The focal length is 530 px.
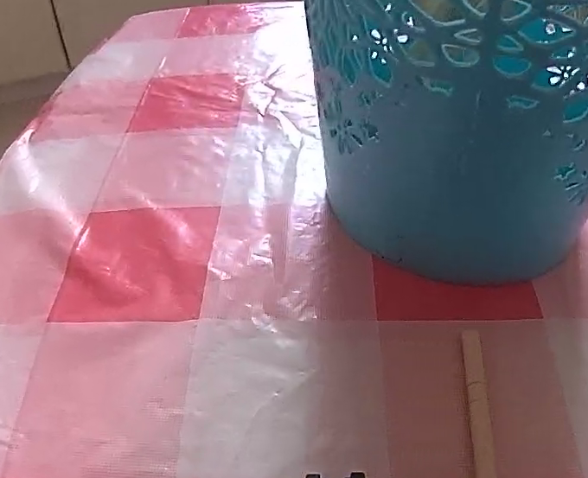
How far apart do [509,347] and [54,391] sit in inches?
5.47

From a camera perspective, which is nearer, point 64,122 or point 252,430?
point 252,430

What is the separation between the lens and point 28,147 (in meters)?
0.243

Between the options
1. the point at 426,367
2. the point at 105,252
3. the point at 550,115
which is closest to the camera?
the point at 550,115

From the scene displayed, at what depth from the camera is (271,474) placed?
124 millimetres

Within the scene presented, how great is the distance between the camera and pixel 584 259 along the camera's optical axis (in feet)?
0.574

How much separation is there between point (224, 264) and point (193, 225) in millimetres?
25

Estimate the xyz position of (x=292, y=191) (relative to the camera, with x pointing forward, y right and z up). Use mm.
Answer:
(206, -1, 19)

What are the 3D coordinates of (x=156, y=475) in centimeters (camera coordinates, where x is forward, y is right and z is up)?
(12.5, -3.7, -6.0)

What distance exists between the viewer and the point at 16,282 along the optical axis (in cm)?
17.9

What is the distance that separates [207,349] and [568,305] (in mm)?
118

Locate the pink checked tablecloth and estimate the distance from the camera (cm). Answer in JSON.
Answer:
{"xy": [122, 400], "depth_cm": 14.2}

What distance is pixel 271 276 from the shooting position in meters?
0.174

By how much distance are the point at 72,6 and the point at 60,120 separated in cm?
103.0

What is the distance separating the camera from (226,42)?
0.315 metres

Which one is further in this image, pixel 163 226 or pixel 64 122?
pixel 64 122

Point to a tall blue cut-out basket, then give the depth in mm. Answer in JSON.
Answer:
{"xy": [502, 37], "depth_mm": 104}

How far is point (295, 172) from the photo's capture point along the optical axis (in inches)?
8.46

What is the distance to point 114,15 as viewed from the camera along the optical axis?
1101mm
